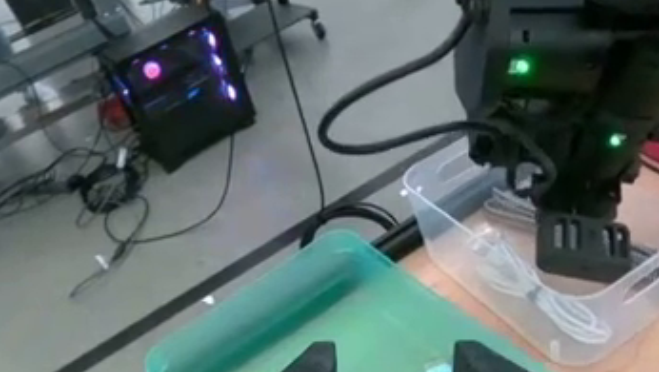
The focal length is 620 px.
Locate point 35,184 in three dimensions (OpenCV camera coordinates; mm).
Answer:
(-1407, -4, 2968)

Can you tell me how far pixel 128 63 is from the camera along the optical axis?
2.567 metres

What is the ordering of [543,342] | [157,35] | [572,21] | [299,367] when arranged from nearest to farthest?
[299,367] < [572,21] < [543,342] < [157,35]

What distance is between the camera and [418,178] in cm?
51.8

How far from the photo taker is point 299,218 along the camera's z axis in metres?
2.242

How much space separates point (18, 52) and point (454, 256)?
281.5cm

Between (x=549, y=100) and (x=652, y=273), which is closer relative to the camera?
(x=549, y=100)

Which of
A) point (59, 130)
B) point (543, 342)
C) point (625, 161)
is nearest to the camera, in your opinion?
point (625, 161)

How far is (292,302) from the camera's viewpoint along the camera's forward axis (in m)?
0.500

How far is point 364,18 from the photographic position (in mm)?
3627

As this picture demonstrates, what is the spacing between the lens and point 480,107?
1.096ft

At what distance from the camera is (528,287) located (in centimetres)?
40.2

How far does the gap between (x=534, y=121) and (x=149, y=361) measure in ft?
1.009

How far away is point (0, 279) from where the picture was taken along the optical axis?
240.4cm

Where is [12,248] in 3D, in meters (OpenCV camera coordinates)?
(-1.330, 0.266, 2.572)

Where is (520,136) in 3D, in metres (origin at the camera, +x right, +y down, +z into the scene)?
(0.114, -0.029, 0.372)

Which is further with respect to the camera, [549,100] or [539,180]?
[539,180]

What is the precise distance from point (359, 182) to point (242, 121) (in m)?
0.847

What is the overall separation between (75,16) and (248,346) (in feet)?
9.624

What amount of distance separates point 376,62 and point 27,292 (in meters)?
1.898

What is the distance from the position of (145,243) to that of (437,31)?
72.28 inches

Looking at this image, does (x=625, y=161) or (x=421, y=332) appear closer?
(x=625, y=161)

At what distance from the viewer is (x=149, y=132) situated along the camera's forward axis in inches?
106.58
